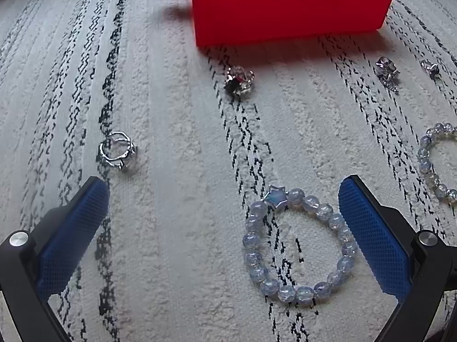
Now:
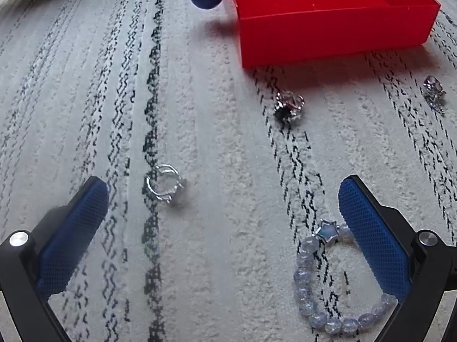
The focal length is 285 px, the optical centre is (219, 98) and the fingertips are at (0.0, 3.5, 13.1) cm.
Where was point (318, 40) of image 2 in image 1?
[269, 20]
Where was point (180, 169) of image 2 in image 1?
[132, 137]
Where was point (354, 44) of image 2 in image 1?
[306, 25]
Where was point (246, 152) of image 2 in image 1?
[196, 122]
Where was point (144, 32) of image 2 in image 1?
[107, 17]
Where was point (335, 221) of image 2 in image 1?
[284, 187]
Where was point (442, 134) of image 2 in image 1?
[396, 110]
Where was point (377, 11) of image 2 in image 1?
out of view
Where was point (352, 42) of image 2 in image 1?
[304, 23]
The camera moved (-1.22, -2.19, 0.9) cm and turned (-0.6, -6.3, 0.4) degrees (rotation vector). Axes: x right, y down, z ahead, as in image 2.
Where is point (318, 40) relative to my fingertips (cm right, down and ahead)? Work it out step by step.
Same point in image 1: (269, 20)
Lens distortion: small
Corrected for the turn = (269, 20) rotated by (0.6, 6.3, -0.4) degrees = (302, 14)
Disparity in y = 14 - 40 = -26 px
Pixels from centre = 14 - 98 = -84 px
Depth = (focal length * move down - pixels from centre * move ahead) / disparity = (285 * (-2.19) - (-84) * 0.9) / (-26) = (-624.15 - (-75.6)) / (-26) = -548.55 / (-26) = 21.1 cm
Right of the camera: about 7.7 cm
Down from the camera: about -4.6 cm
Offset = (right, down, depth) - fingertips = (7.7, -4.6, 21.1) - (0.0, 3.5, 13.1) = (7.7, -8.1, 8.0) cm
Would the fingertips close on that exact spot? no
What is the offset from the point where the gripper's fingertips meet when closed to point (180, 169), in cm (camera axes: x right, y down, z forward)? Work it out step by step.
Same point in image 1: (132, 137)
Lens distortion: small
Corrected for the turn = (132, 137) rotated by (0.6, 6.3, -0.4) degrees = (166, 133)
Disparity in y = 133 - 169 = -36 px
Pixels from centre = 133 - 98 = 35 px
Depth = (focal length * move down - pixels from centre * move ahead) / disparity = (285 * (-2.19) - 35 * 0.9) / (-36) = (-624.15 - 31.5) / (-36) = -655.65 / (-36) = 18.2 cm
Right of the camera: about -2.6 cm
Down from the camera: about 4.7 cm
Offset = (right, down, depth) - fingertips = (-2.6, 4.7, 18.2) - (0.0, 3.5, 13.1) = (-2.6, 1.2, 5.1) cm
Would the fingertips close on that exact spot? no
